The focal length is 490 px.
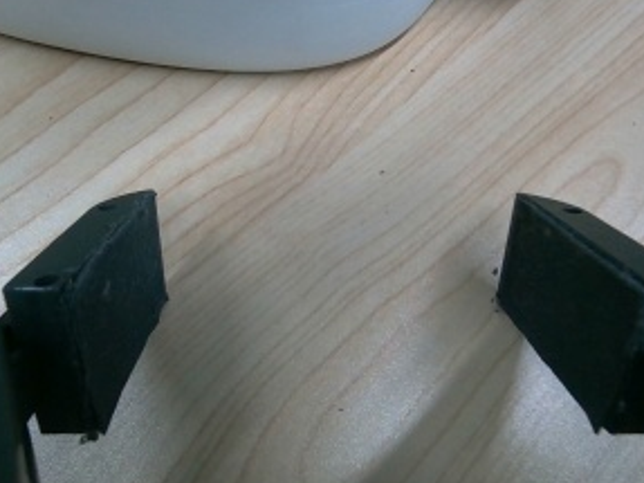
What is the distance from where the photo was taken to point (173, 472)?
3.49 inches

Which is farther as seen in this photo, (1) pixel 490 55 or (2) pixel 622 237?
(1) pixel 490 55

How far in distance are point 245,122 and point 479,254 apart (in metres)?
0.07

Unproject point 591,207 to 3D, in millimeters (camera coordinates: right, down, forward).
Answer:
(63, -8, 117)

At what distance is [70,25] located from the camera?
4.69 inches

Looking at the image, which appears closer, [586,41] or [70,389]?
[70,389]

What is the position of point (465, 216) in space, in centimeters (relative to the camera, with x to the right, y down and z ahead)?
(3.3, -0.6, 11.4)

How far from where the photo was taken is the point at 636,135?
4.97 inches

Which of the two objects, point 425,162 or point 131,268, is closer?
point 131,268

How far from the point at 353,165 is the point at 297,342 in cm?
4.5

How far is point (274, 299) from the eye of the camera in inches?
4.07

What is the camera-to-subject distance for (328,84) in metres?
0.13

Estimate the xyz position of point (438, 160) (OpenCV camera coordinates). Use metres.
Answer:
(0.028, -0.020, 0.120)

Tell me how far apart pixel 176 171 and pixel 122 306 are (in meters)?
0.05

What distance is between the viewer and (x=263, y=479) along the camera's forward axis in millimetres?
89

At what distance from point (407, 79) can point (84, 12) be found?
0.272 feet

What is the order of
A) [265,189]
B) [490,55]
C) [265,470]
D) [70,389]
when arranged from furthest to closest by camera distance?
[490,55] > [265,189] > [265,470] > [70,389]

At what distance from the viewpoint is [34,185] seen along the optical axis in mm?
112

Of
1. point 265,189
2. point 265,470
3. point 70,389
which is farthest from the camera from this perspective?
point 265,189

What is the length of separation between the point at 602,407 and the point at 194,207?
0.09 m

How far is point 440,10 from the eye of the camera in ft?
0.47

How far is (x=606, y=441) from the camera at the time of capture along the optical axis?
0.09 meters

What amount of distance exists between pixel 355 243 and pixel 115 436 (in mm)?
62
